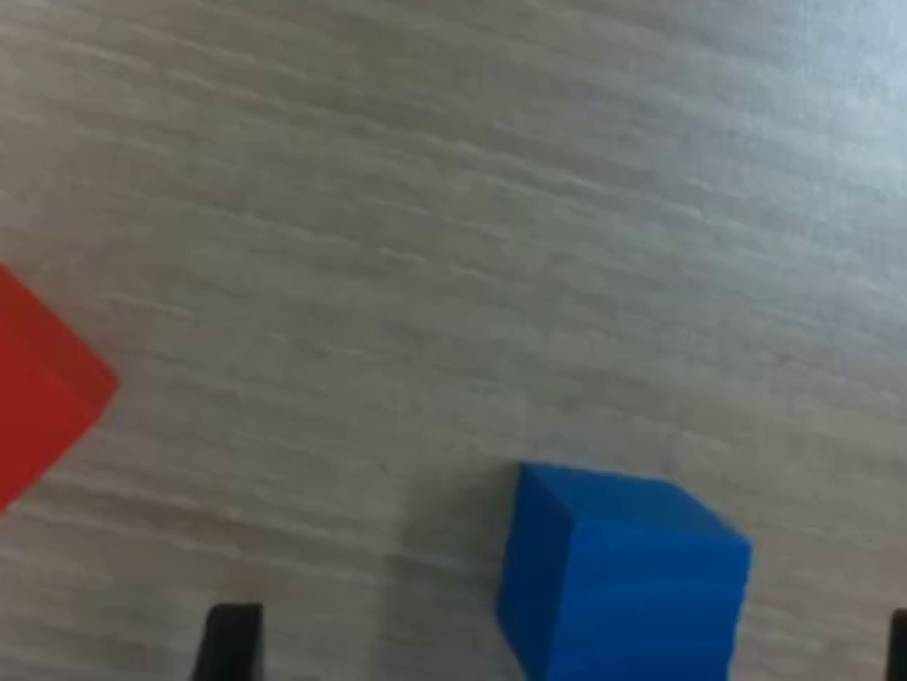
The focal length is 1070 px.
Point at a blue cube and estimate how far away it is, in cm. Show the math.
Position in the image: (624, 580)
Edge pixels: (507, 568), (743, 600)
Apparent size = √((743 − 507)² + (600 − 568)²) = 238 px
Real size ≈ 3.4 cm
Depth = focal length × real size / apparent size = 1070 × 3.4 / 238 = 15.3 cm
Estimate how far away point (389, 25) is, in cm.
15.7
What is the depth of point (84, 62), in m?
0.153
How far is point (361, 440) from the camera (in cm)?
16.3
